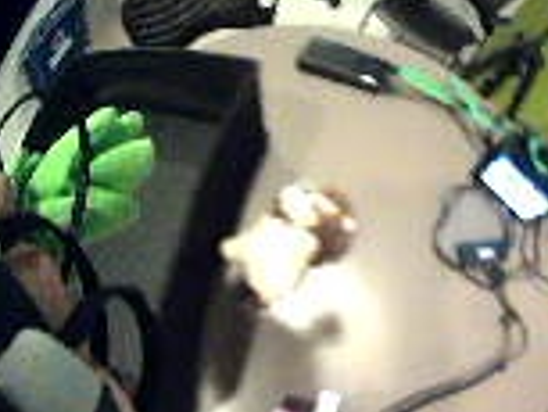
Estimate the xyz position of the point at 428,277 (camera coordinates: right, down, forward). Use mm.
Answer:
(194, 92, 331)

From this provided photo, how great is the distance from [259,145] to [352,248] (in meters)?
0.181

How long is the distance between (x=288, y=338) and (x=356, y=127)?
30.2 centimetres

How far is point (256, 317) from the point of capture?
33.2 centimetres

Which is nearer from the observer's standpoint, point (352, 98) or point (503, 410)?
point (503, 410)

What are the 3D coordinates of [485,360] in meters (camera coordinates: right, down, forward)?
(0.265, 0.210, 0.279)

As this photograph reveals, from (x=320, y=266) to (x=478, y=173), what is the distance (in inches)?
10.30

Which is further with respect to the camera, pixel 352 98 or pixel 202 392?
pixel 352 98

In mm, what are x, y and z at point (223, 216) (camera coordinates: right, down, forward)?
(-57, 10, 337)

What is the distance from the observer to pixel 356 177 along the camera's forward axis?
38.7cm

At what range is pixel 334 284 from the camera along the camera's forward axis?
1.108 ft

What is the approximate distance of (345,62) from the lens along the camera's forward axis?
42.5cm

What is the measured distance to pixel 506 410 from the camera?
0.244 metres

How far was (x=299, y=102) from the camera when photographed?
438 mm

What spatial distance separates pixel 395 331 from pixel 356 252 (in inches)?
4.33

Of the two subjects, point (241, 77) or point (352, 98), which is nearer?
point (241, 77)

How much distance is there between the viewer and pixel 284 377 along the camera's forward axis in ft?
0.998

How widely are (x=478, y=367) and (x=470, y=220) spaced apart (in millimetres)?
218

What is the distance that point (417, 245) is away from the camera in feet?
1.139

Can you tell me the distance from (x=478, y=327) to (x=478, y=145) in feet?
1.001

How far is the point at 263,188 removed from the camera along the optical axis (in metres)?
0.387
